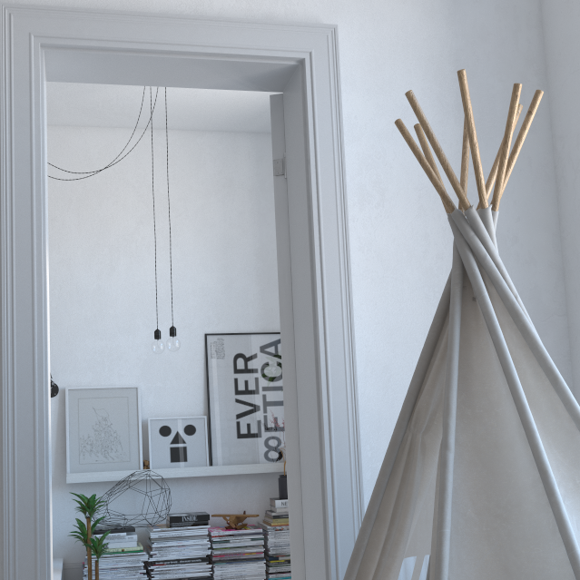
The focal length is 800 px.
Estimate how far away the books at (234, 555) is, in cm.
481.8
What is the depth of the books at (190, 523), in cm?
476.5
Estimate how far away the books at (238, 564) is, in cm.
480.1
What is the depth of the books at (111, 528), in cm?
467.2
